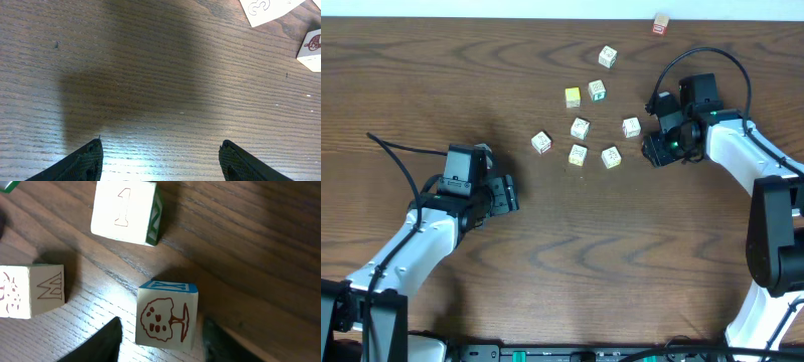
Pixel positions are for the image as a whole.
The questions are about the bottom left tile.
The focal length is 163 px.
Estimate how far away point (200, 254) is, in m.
0.11
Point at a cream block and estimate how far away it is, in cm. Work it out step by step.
Location: (165, 314)
Edge pixels: (136, 313), (196, 318)
Span in pixels = √((196 − 136)² + (318 − 313)²) = 60 px
Real span ≈ 3.0 cm
Depth = focal length × real span / span in pixels = 163 × 3.0 / 60 = 8.2 cm
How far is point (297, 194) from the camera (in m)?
0.10
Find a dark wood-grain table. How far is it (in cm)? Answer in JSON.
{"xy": [261, 240], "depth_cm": 10.0}
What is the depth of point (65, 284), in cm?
12.1
